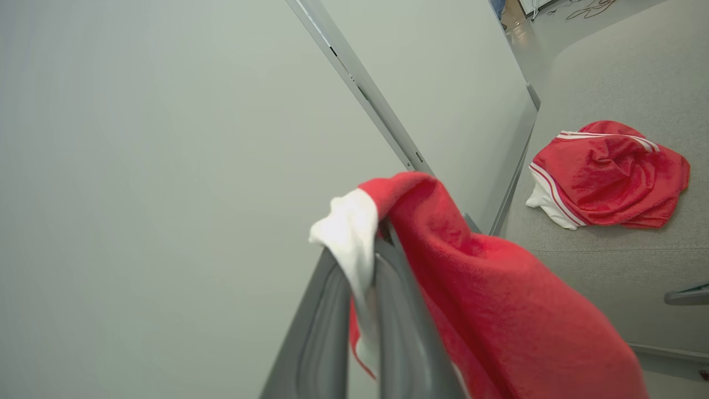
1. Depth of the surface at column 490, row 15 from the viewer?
122.8cm
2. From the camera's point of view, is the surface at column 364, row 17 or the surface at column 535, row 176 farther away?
the surface at column 364, row 17
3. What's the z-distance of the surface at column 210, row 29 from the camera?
46.7cm
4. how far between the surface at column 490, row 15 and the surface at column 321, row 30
102.4cm
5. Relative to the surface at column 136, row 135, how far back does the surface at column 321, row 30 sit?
25.0cm
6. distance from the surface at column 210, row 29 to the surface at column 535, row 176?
67.7cm
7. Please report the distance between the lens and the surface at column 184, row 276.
40.2cm
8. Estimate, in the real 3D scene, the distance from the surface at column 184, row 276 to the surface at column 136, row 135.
22.1cm
